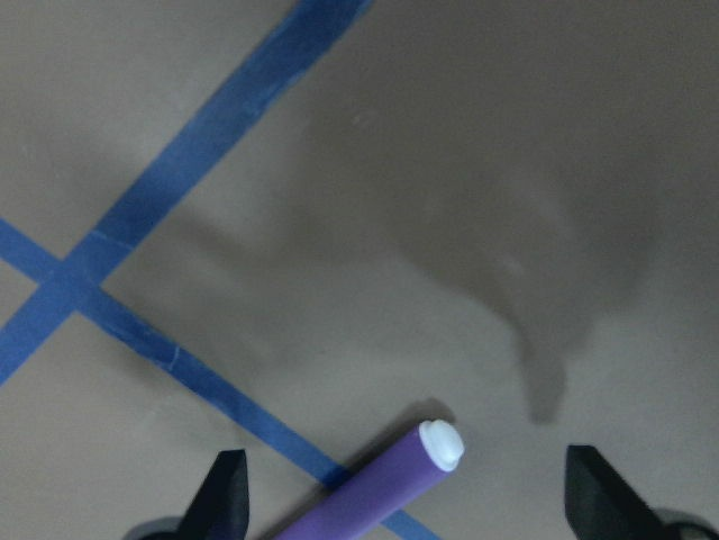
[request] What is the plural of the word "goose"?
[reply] Geese
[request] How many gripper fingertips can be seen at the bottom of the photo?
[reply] Two dark gripper fingertips can be seen.
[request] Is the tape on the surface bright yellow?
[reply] No, the tape on the surface is blue.
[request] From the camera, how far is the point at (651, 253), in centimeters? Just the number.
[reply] 13.0
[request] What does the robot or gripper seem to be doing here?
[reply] It seems to be reaching to pick up the marker-like object lying on the surface.
